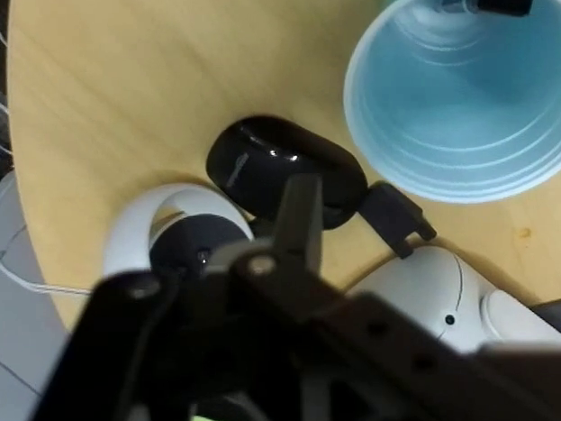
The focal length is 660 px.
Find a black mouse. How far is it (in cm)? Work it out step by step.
Pixel: (265, 151)
Opposite edges: (265, 219), (308, 131)
Size in pixels = sqrt((308 - 265)^2 + (219 - 131)^2) = 98 px
True size: about 5.5 cm
Depth = focal length * true size / size in pixels = 660 * 5.5 / 98 = 37.0 cm
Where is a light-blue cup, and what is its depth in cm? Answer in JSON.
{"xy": [473, 83], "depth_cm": 31.3}
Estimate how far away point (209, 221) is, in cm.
37.5
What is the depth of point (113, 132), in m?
0.372
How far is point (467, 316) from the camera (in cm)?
36.2
